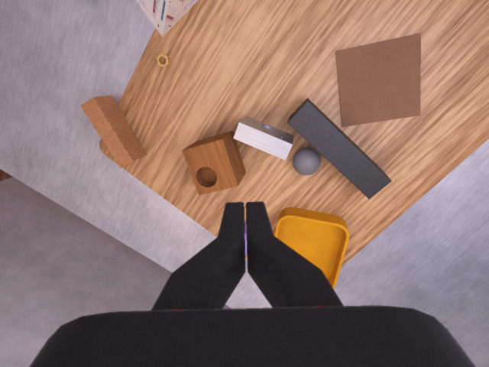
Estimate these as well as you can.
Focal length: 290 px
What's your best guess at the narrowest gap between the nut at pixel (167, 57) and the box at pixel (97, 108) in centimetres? 9.7
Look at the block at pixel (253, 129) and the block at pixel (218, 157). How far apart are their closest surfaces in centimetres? 1.3
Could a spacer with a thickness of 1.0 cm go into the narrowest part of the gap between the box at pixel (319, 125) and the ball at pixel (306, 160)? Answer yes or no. no
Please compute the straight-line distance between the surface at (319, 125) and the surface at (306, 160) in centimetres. 5.2
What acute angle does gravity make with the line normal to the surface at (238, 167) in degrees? 90
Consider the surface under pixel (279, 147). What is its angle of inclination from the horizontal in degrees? 0
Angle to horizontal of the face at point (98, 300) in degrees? 90
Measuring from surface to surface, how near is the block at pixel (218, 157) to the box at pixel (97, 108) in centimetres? 9.0
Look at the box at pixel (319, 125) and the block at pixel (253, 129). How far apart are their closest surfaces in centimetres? 1.4
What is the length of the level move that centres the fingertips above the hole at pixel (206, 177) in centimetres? 11.6
